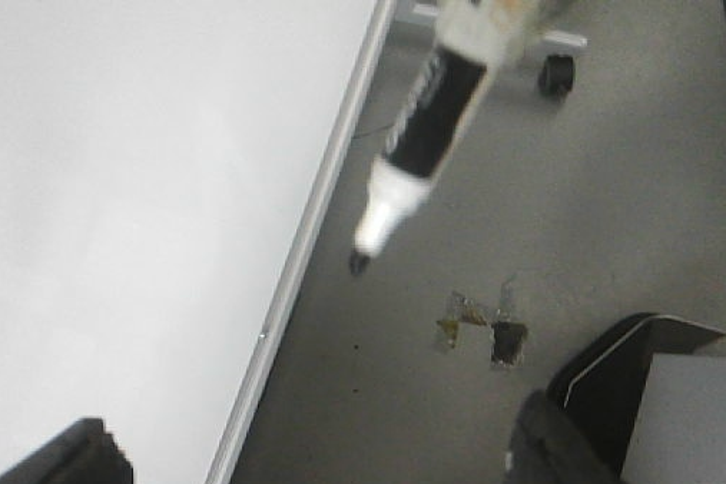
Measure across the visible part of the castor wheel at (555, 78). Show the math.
Real size ≈ 6.6 cm
Endpoints: (551, 99), (561, 54)
Apparent size = √((561 - 551)² + (99 - 54)²) = 46 px
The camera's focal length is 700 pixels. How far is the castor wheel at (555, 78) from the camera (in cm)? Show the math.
Depth = focal length × real size / apparent size = 700 × 6.6 / 46 = 100.4 cm
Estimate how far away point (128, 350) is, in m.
0.364
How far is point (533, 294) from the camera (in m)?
0.990
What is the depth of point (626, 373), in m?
0.857
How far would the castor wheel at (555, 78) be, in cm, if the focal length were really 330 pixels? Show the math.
Depth = focal length × real size / apparent size = 330 × 6.6 / 46 = 47.3 cm
